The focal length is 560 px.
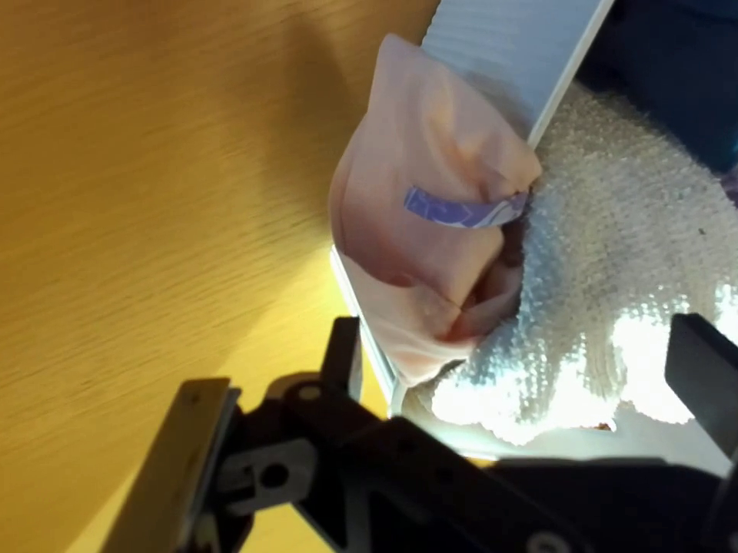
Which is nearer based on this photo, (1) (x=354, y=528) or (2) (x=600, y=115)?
(1) (x=354, y=528)

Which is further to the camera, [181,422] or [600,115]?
[600,115]

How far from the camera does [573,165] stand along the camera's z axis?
20.9 centimetres

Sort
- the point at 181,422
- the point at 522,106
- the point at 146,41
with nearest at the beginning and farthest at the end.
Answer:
the point at 181,422
the point at 522,106
the point at 146,41

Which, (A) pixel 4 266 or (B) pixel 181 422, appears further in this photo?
(A) pixel 4 266

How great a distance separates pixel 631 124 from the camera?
224 millimetres

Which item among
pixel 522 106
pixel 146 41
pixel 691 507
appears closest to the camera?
pixel 691 507

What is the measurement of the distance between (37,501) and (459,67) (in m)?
0.398

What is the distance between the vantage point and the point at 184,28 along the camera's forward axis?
0.982 feet

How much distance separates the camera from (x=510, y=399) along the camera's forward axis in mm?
205

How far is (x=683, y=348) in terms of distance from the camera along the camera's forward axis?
0.477 feet

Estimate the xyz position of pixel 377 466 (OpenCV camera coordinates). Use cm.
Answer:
(0.1, 2.9, 8.7)

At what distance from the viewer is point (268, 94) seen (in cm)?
32.4

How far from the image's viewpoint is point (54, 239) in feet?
1.089

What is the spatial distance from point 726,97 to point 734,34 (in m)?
0.023

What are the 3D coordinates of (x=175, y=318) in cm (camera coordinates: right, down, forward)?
(-12.3, 2.7, 37.3)

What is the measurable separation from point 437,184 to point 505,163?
0.089 feet

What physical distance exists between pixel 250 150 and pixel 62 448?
240 mm

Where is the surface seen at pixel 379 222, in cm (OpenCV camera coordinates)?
(0.4, -2.1, 22.1)

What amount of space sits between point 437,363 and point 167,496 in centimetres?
13.8

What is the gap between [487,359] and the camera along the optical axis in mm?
208

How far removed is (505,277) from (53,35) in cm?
24.7

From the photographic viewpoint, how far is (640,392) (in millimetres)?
230
